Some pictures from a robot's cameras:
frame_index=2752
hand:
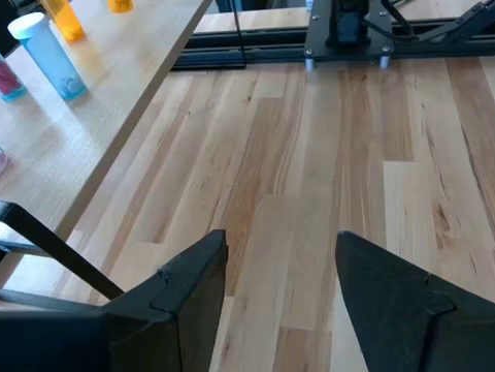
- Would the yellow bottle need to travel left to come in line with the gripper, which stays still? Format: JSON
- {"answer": false}
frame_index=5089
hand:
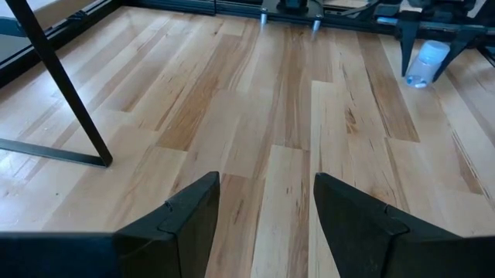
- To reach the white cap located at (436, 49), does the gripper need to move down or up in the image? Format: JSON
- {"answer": "up"}
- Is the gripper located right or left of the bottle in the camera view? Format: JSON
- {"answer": "left"}
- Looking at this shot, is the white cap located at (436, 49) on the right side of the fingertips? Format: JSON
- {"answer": true}
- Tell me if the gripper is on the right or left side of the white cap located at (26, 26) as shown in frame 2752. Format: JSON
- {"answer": "right"}
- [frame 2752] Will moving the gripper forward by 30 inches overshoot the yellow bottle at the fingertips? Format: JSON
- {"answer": true}
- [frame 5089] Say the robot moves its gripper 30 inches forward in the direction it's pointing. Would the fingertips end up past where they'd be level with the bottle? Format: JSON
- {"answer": true}
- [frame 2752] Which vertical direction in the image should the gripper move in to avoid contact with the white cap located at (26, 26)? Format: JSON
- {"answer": "down"}
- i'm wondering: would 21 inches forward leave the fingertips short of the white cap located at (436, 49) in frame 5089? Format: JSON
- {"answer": false}
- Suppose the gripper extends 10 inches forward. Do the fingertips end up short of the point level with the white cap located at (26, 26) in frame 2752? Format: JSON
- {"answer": false}
